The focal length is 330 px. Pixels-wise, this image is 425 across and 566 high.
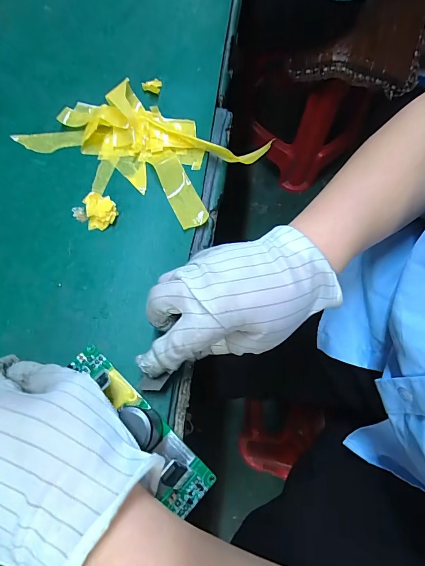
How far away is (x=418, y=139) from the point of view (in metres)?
0.28

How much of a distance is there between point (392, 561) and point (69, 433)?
28.0cm

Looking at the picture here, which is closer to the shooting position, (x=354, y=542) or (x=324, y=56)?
(x=354, y=542)

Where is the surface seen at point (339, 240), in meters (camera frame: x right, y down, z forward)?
(0.093, -0.031, 0.245)

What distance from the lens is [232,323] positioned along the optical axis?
0.708 ft

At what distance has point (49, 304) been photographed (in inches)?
10.96

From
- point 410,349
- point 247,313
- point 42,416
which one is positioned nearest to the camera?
point 42,416

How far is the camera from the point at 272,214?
3.922 feet

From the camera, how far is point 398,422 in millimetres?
275

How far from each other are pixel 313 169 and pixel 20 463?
1206 mm

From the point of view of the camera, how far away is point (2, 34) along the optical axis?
1.302 feet

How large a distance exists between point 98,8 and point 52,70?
5.17 inches

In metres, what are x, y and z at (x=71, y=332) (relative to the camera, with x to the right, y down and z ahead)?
(-0.117, 0.041, 0.270)

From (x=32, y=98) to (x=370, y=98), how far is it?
910 mm

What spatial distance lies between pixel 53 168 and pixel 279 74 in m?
0.82

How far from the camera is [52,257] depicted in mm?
294

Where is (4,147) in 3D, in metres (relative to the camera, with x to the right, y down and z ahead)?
(-0.211, -0.138, 0.335)

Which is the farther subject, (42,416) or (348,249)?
(348,249)

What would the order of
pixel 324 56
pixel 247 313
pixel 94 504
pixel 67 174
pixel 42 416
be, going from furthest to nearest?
pixel 324 56, pixel 67 174, pixel 247 313, pixel 42 416, pixel 94 504

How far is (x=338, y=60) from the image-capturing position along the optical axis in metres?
0.81

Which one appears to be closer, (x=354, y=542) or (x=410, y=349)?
(x=410, y=349)

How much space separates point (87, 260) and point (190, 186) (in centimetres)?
12.1

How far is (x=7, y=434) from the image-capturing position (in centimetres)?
15.5
